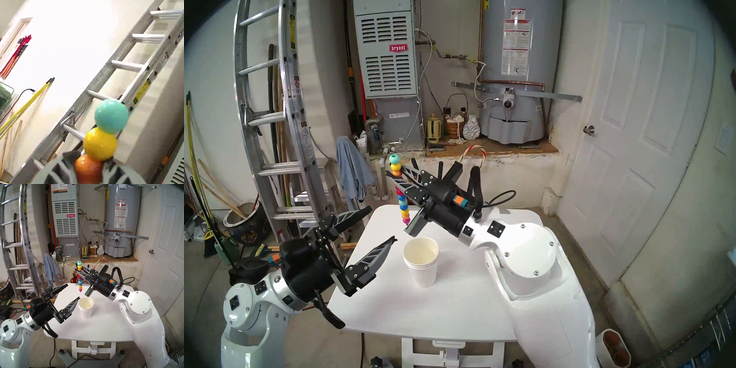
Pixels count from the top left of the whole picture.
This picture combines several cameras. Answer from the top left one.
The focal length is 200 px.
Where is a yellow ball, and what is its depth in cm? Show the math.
Position in the image: (100, 143)
Endpoints: (84, 138), (114, 152)
Span in pixels = √((114 - 84)² + (152 - 138)²) = 33 px
Real span ≈ 1.7 cm
Depth = focal length × real span / span in pixels = 200 × 1.7 / 33 = 10.3 cm
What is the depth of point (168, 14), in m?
1.58
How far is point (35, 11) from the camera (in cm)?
419.6
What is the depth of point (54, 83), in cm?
238.1
